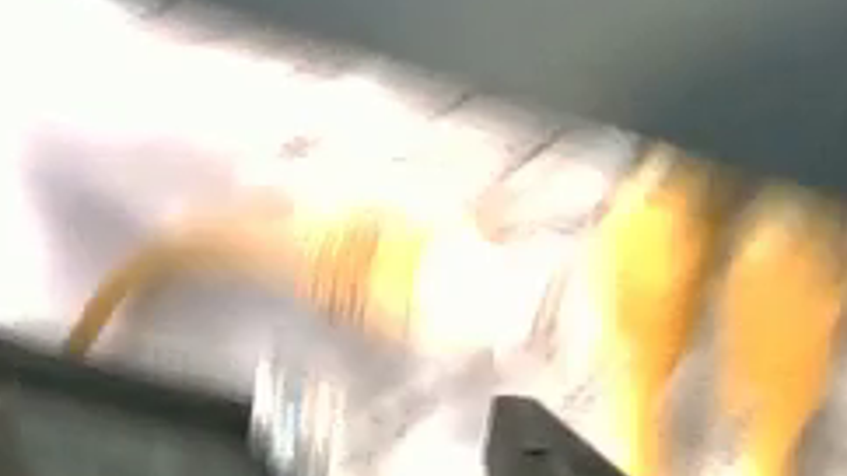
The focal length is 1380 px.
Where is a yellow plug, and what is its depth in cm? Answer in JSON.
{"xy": [796, 267], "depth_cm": 16.9}
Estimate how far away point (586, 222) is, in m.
0.207
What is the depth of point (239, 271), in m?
0.267
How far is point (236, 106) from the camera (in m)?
0.253
